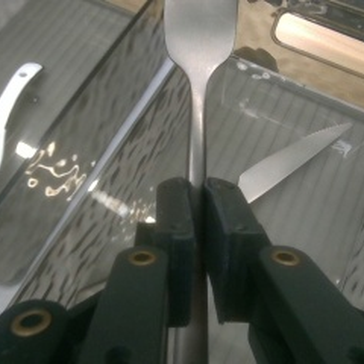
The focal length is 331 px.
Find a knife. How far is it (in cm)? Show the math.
Location: (291, 161)
Edges: (287, 146), (301, 166)
Apparent size = √((301 - 287)² + (166 - 146)²) = 24 px
Actual size ≈ 1.8 cm
Depth = focal length × actual size / apparent size = 331 × 1.8 / 24 = 24.8 cm
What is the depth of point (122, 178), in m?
0.19
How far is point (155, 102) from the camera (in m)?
0.18
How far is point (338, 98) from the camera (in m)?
0.26
